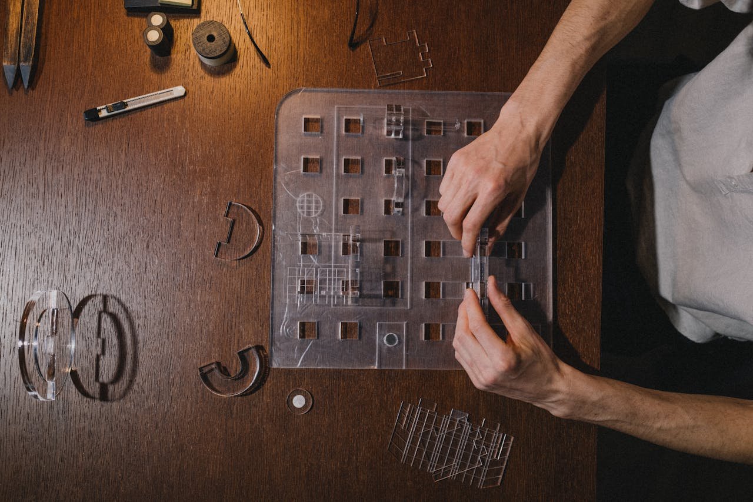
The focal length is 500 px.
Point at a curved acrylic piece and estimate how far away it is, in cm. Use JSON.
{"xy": [46, 343], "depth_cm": 66.5}
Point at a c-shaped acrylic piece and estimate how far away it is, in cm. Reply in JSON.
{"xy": [239, 379], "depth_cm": 67.9}
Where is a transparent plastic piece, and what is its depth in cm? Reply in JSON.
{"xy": [387, 231], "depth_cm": 69.1}
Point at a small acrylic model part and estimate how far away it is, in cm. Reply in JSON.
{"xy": [450, 445], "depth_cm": 67.7}
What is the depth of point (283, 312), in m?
0.685
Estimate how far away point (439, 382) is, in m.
0.687
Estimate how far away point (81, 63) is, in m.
0.696
